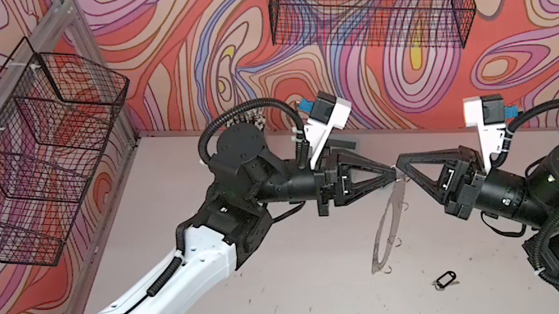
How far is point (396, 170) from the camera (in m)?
0.616
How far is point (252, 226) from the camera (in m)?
0.578
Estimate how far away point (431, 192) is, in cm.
59.8
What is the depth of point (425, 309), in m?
0.927
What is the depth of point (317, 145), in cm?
58.5
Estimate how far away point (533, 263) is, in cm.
55.4
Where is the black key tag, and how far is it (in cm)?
(443, 281), 96.3 cm
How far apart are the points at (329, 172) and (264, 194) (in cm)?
9.8
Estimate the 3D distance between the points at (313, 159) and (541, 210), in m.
0.287
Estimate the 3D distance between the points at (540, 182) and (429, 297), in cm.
48.5
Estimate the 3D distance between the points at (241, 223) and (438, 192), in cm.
24.9
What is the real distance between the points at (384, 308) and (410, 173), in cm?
41.7
